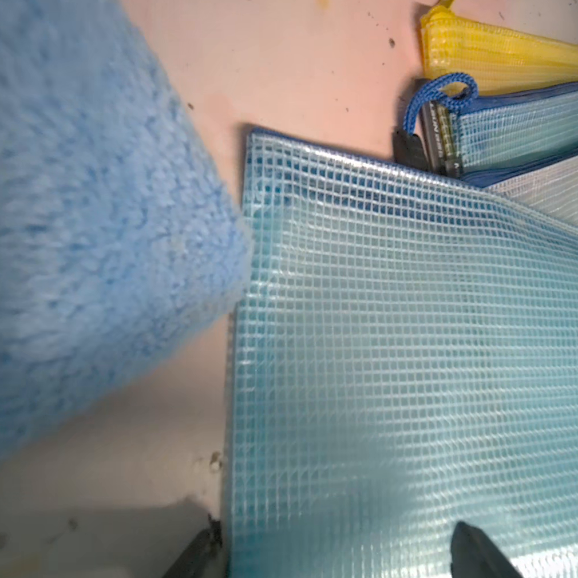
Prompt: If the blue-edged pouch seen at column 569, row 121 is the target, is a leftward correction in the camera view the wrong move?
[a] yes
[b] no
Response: a

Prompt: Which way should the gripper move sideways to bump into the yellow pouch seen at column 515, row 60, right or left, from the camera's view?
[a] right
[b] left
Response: a

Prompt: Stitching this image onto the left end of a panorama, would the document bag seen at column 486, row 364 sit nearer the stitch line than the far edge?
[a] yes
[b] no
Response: a

